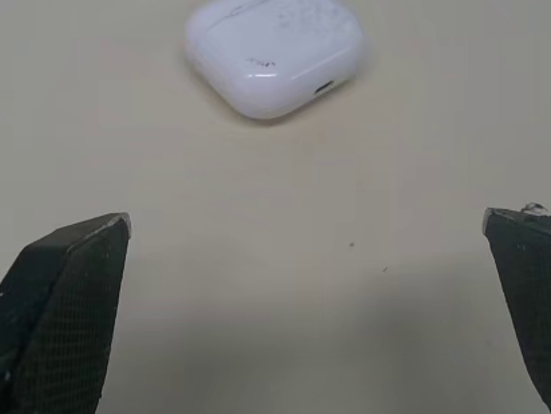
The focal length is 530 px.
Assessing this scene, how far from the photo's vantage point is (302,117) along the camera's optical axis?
15.2cm

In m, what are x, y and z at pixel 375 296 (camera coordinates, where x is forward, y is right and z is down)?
(0.121, 0.023, 0.020)

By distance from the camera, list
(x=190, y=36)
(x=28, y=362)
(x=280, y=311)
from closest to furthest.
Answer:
1. (x=28, y=362)
2. (x=280, y=311)
3. (x=190, y=36)

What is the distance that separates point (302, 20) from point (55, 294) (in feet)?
0.374

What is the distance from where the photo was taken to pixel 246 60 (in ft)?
0.472

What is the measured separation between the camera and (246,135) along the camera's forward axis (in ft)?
0.482

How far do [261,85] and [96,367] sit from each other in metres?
0.087

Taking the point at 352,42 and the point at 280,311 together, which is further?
the point at 352,42

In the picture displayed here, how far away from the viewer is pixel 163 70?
156mm

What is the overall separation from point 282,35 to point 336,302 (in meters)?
0.077

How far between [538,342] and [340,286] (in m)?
0.048

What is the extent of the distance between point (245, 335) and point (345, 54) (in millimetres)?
86

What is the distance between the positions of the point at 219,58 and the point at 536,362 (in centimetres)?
10.6

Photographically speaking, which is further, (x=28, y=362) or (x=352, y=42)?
(x=352, y=42)

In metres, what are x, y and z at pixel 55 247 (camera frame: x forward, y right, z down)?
(0.074, -0.031, 0.006)

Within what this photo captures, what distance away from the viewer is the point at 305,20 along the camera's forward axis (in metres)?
0.153

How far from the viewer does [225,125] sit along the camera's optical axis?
0.148 metres

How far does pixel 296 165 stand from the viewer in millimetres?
143

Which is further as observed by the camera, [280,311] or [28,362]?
[280,311]

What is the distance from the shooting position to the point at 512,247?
0.091 meters

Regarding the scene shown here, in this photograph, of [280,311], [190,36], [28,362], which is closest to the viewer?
[28,362]

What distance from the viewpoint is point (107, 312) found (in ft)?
0.287

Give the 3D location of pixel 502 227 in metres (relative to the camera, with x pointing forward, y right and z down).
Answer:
(0.094, 0.040, 0.004)
